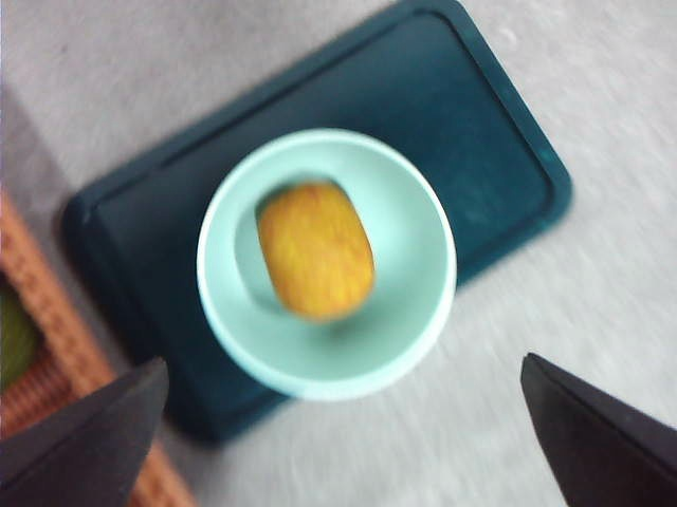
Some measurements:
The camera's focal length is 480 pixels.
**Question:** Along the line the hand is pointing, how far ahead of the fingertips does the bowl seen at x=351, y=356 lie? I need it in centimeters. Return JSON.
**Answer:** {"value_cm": 10.6}

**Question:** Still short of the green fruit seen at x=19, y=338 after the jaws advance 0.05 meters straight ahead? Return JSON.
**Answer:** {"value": true}

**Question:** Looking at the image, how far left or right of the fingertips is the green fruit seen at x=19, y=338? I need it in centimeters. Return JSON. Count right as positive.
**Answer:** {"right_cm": -15.4}

